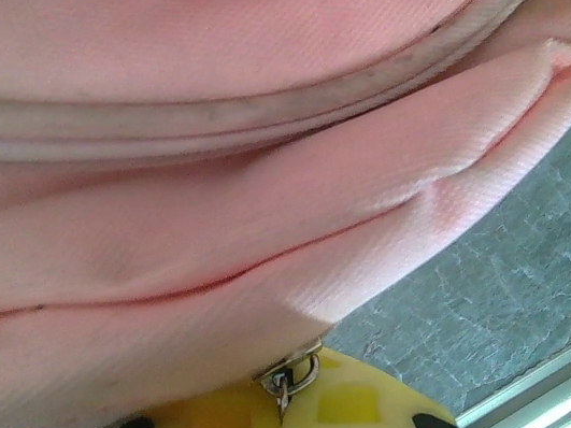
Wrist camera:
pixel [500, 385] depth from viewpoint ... 23.7 cm
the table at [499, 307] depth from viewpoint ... 22.3 cm
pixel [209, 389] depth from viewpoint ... 6.5 cm
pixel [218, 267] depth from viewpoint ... 6.7 cm
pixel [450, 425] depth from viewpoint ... 6.1 cm
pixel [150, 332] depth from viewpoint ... 6.0 cm
